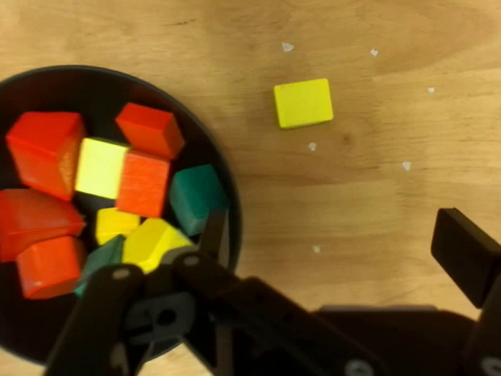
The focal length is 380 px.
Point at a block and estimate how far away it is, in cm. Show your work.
Pixel: (144, 183)
Edge pixels: (137, 214), (149, 154)
Apparent span = √((149 - 137)² + (214 - 154)²) = 61 px
True span ≈ 3.7 cm
Distance from the camera = focal length × true span / apparent span = 380 × 3.7 / 61 = 23.0 cm
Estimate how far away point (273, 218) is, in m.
0.29
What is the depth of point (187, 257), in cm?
11.3
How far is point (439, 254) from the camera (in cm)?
15.6
